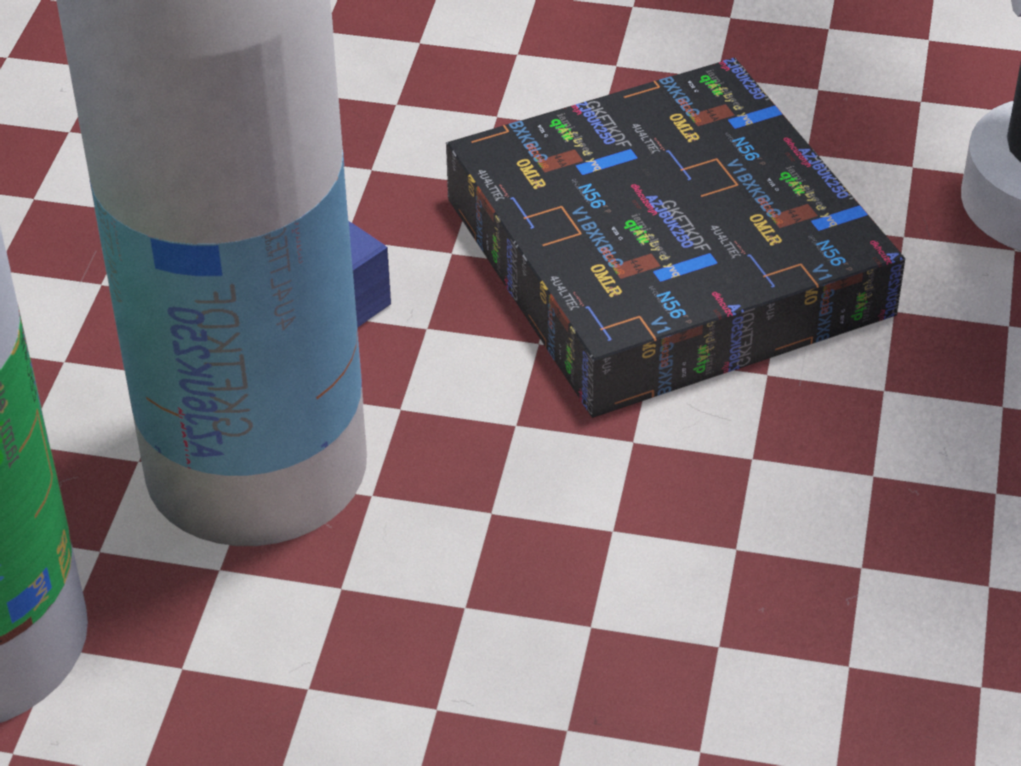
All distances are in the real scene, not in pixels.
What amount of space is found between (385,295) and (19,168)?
0.636 feet

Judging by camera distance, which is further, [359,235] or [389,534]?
[359,235]

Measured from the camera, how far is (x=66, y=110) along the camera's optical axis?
3.506ft

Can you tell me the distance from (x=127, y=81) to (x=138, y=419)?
0.175 m

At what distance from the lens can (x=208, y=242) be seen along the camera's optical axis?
0.771m

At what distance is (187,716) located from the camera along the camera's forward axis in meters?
0.826

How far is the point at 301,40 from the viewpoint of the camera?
28.94 inches

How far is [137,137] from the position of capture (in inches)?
29.25

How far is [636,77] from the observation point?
1081mm

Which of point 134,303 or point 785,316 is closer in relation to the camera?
point 134,303

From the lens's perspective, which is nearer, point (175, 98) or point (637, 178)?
point (175, 98)

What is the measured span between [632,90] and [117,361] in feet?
0.841

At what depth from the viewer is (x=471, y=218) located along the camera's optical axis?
996 millimetres

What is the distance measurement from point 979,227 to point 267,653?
369 mm

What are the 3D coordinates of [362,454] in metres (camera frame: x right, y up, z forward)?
(-0.058, -0.028, 0.897)

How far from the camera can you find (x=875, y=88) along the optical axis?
1.074 m

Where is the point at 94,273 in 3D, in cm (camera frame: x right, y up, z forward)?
(-17.8, 4.7, 99.0)
